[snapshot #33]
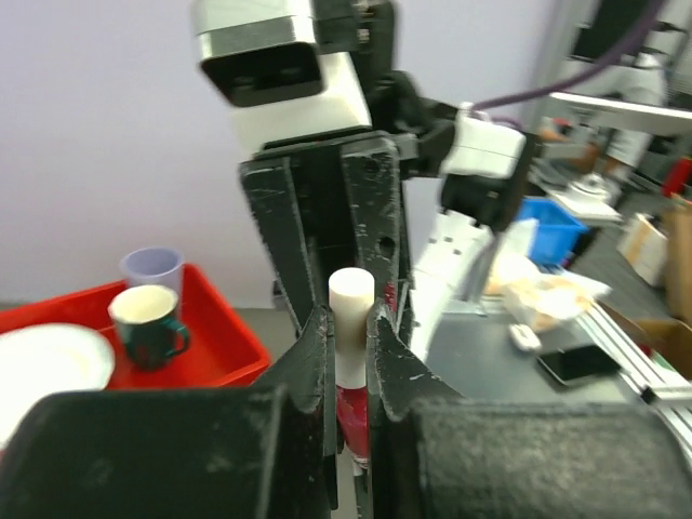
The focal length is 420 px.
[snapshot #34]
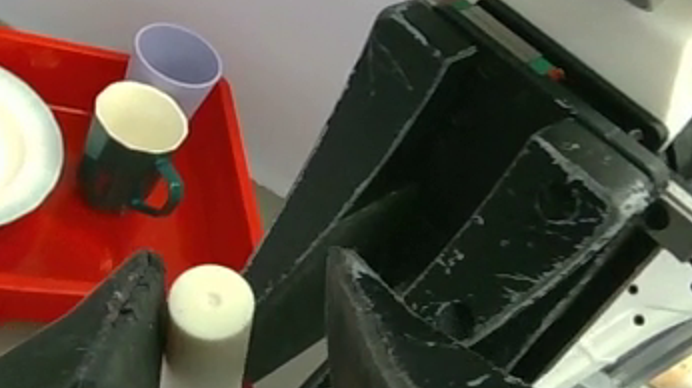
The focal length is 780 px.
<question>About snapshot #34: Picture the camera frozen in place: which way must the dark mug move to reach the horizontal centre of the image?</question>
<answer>right</answer>
